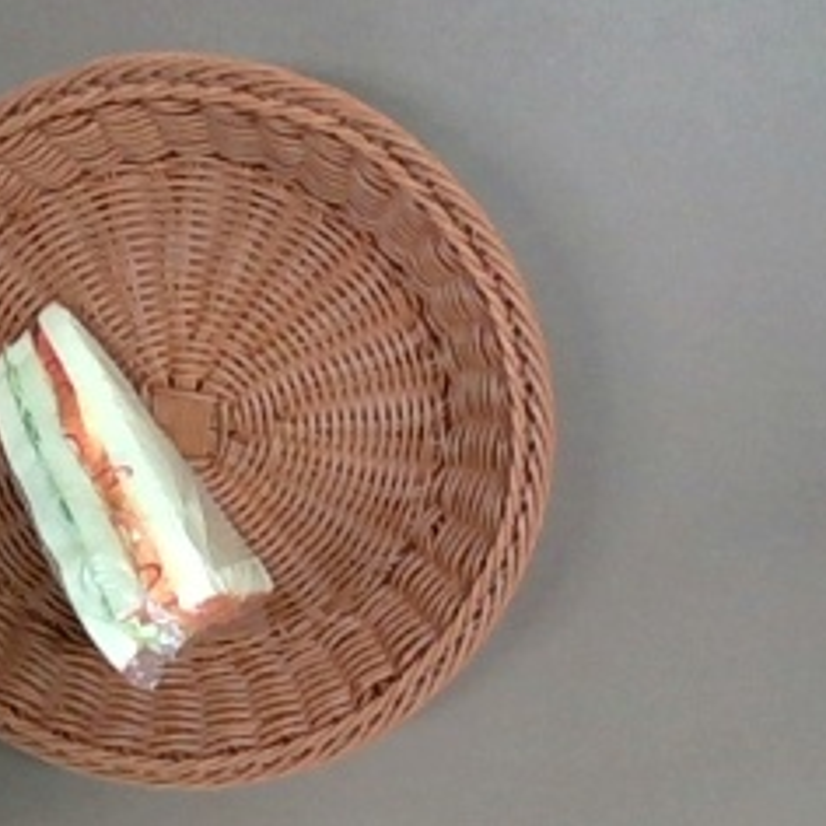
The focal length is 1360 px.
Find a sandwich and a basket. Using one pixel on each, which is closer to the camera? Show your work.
Sandwich: at (113, 495), depth ≈ 49.9 cm
Basket: at (337, 225), depth ≈ 55.3 cm
Depths: 49.9 < 55.3
Closer to the camera: sandwich
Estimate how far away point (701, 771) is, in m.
0.619
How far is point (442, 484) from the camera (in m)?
0.578
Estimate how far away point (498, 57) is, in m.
0.545
